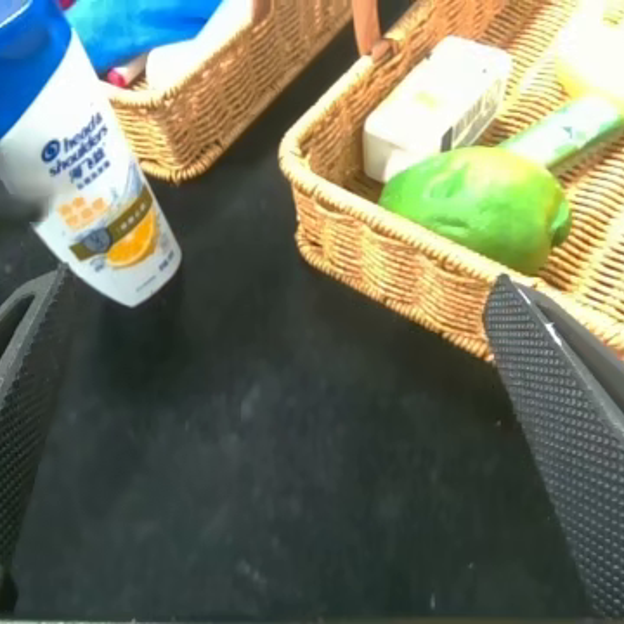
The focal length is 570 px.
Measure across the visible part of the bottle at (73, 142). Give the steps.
Real size ~ 5.5 cm
Opposite edges: (2, 178), (117, 121)
Size in pixels = sqrt((117 - 2)**2 + (178 - 121)**2) = 128 px
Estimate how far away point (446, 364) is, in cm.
26.9
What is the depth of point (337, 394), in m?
0.273
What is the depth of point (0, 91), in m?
0.211
